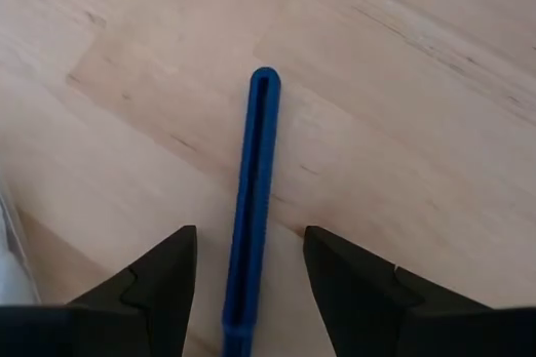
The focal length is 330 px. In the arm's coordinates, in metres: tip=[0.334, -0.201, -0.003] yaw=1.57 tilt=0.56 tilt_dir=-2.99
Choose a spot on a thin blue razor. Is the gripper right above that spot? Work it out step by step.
Thin blue razor: at (257, 203)
Going straight down, the gripper lands at: (253, 243)
Error right in the image ≈ 0.001 m
Error up in the image ≈ 0.012 m
Image right, in the arm's axes = (cos(yaw), sin(yaw)) = (cos(1.57), sin(1.57)) = (0.001, 1.000)
Image up, in the arm's axes = (-sin(yaw), cos(yaw)) = (-1.000, 0.001)
Move = error right · image right + error up · image up = 0.001 · (0.001, 1.000) + 0.012 · (-1.000, 0.001) = (-0.012, 0.001) m
Goal = tip + move = (0.334, -0.201) + (-0.012, 0.001) = (0.322, -0.200) m
Length of the move = √((-0.012)² + 0.001²) = 0.012 m
Lined up (within 0.02 m)? 0.012 < 0.02, so yes
